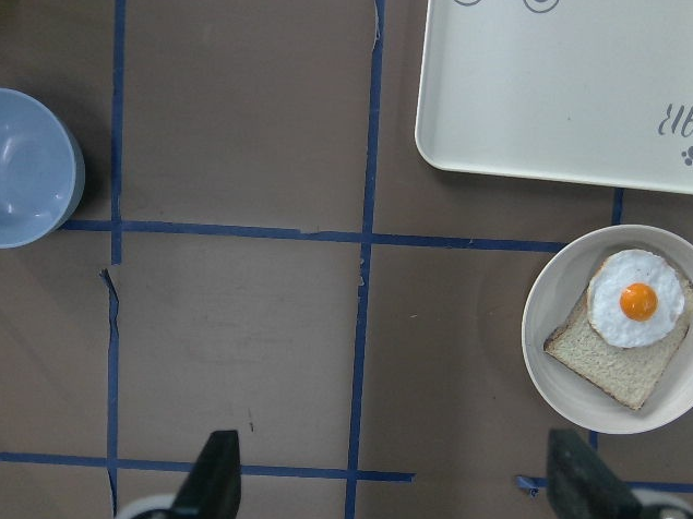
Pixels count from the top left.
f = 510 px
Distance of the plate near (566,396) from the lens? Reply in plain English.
The camera is separated from the plate near (566,396) by 48.7 cm.
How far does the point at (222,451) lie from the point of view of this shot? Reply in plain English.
The point at (222,451) has a depth from the camera of 13.2 cm.
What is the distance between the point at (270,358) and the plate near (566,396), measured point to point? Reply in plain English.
The actual distance between the point at (270,358) and the plate near (566,396) is close to 29.0 cm.
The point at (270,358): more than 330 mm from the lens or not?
yep
